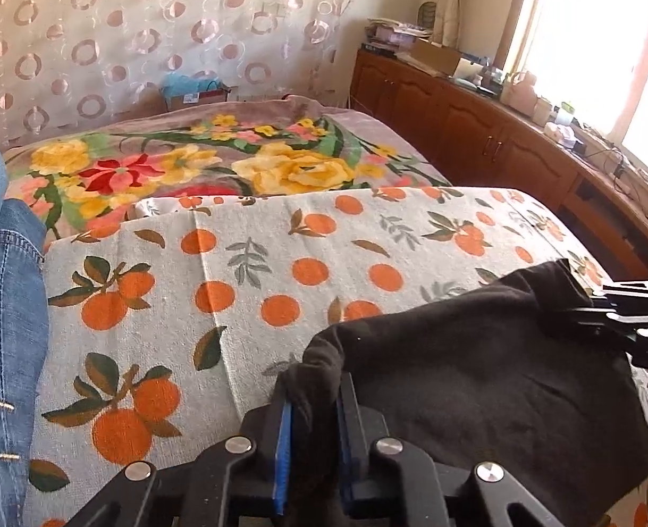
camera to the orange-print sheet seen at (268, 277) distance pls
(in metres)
0.173
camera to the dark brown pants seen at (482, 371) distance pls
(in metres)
0.142
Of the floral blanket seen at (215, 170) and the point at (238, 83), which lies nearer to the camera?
floral blanket seen at (215, 170)
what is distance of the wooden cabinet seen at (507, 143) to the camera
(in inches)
47.2
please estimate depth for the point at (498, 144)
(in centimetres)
124.1
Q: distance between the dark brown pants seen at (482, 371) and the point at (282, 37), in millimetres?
1968
